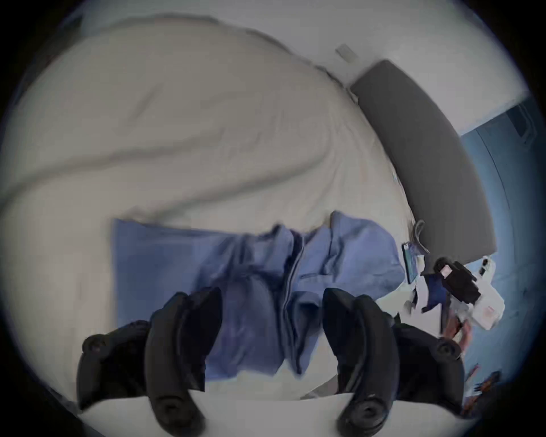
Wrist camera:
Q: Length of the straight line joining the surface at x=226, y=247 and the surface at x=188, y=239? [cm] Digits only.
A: 3.9
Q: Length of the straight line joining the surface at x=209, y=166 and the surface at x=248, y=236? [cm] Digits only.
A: 9.5
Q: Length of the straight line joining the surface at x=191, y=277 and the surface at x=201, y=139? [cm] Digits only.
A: 16.3
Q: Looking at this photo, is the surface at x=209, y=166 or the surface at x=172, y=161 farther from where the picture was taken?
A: surface at x=209, y=166
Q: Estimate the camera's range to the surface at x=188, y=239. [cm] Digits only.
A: 14.4
